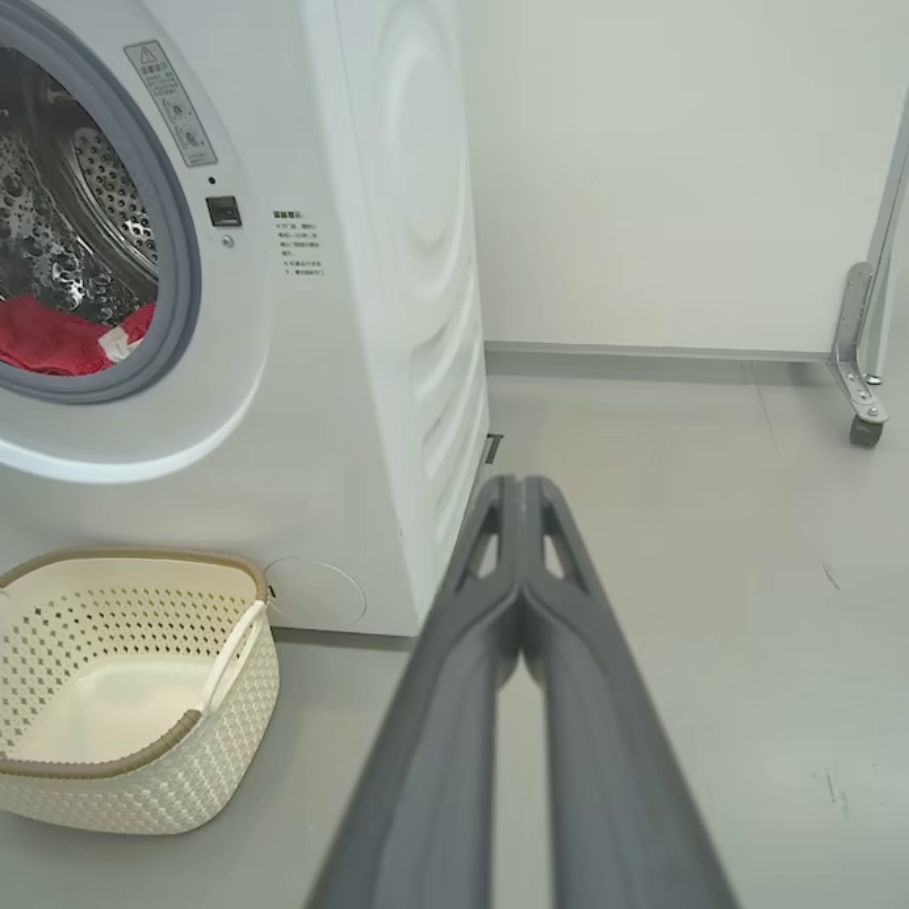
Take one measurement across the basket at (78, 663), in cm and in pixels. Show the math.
Actual size ≈ 24.6 cm
Endpoints: (67, 825), (87, 553)
Size in pixels = √((87 - 67)² + (825 - 553)²) = 273 px
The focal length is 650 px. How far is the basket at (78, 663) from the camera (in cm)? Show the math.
Distance from the camera = focal length · actual size / size in pixels = 650 · 24.6 / 273 = 58.6 cm
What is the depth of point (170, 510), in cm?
60.8
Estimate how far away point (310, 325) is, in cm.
47.6
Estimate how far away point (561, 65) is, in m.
0.850
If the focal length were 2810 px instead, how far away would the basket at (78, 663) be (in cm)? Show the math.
Distance from the camera = focal length · actual size / size in pixels = 2810 · 24.6 / 273 = 253.2 cm
